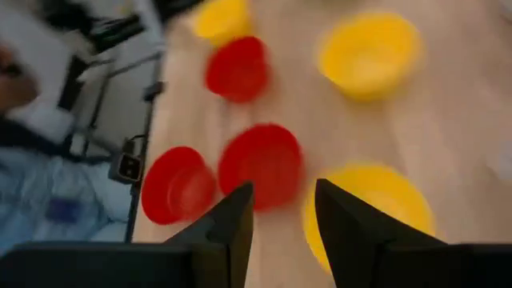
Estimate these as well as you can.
The physical width of the yellow mini bowl near 370,49 comes out to 11.8 cm.
The yellow mini bowl near 370,49 appears at a camera distance of 37.0 cm.
